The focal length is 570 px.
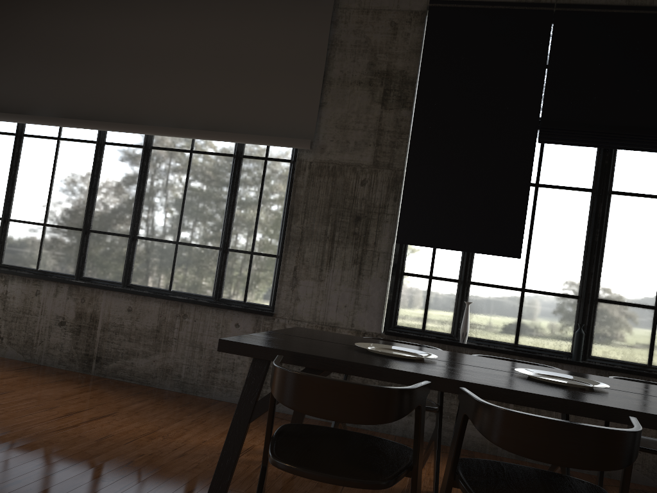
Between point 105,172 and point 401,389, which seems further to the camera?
point 105,172

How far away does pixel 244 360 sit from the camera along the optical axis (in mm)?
5982

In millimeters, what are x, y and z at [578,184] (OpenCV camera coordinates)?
(2414, -775, 5494)

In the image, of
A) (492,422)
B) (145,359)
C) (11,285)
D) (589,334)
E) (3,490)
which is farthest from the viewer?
(11,285)

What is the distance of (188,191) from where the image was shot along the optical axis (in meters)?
6.36

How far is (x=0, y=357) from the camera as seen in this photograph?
260 inches

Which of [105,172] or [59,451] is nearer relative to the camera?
[59,451]

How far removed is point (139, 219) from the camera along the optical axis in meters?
6.46

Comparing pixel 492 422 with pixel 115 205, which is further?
pixel 115 205

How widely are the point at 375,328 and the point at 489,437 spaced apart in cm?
344

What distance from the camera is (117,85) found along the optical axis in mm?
6485

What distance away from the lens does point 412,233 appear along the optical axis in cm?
572

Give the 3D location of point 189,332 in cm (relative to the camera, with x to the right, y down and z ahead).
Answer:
(-150, 73, 614)

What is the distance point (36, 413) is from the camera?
4611 millimetres

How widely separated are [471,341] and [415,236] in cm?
117

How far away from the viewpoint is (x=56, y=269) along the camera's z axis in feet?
21.8

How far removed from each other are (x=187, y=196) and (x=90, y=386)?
2.25 meters

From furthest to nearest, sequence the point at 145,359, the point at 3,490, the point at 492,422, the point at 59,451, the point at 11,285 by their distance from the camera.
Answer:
the point at 11,285 > the point at 145,359 > the point at 59,451 > the point at 3,490 > the point at 492,422

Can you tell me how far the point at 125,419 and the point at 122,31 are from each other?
4365 millimetres

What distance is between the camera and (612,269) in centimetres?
538

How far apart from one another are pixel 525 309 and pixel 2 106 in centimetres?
636

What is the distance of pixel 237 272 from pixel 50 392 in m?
2.14

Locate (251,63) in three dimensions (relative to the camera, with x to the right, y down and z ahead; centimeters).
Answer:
(-84, -218, 615)
